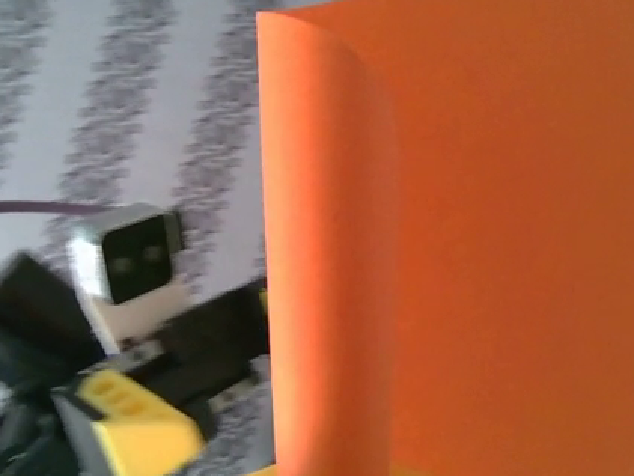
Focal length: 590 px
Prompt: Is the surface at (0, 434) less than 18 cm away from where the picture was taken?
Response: No

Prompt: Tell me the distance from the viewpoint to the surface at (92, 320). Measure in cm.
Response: 35.3 cm

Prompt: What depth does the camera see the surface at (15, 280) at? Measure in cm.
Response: 33.4 cm

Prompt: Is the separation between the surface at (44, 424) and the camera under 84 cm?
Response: Yes

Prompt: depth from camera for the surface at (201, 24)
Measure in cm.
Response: 78.5 cm

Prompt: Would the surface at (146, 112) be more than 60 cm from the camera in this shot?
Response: Yes

